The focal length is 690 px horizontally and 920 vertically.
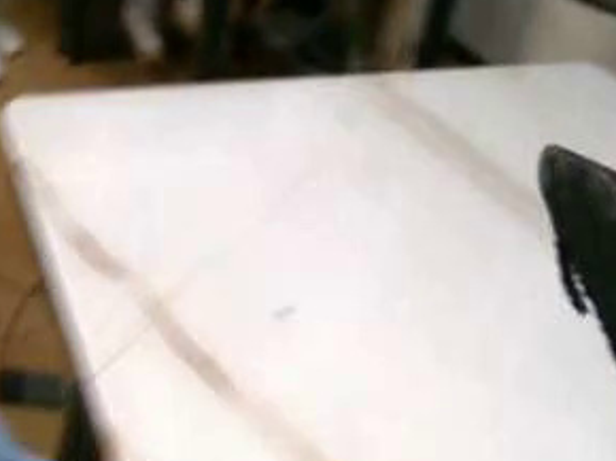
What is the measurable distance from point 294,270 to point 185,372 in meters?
0.117

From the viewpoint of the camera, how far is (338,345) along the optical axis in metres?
0.451

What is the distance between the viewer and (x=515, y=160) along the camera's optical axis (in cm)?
70.2

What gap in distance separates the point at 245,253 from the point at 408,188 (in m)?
0.184

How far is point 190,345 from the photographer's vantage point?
414 millimetres

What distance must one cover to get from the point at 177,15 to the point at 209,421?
201.1 cm

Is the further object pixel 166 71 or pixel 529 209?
pixel 166 71

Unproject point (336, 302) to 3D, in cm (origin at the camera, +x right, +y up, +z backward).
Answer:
(1.7, -3.6, -48.0)

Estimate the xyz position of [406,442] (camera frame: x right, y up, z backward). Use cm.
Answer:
(5.3, -9.0, -41.2)

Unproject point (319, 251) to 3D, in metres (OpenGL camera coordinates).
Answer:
(0.006, -0.011, -0.515)

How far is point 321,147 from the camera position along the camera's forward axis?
0.622 meters

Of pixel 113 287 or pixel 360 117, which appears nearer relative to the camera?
pixel 113 287

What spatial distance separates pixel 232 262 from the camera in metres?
0.477

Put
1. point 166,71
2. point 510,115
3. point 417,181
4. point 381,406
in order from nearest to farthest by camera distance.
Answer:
1. point 381,406
2. point 417,181
3. point 510,115
4. point 166,71

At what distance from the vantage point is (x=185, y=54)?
2394 mm

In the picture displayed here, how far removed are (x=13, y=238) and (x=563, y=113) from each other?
128.9cm

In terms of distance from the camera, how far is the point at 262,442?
1.249 feet

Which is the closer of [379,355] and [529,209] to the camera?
[379,355]

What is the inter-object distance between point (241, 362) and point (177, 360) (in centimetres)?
3.9

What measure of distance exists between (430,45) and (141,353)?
163.5 cm

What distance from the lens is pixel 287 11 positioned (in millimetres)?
2393

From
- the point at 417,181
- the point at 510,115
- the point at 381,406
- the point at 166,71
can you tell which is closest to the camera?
the point at 381,406

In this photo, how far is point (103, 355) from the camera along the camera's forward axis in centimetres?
38.9
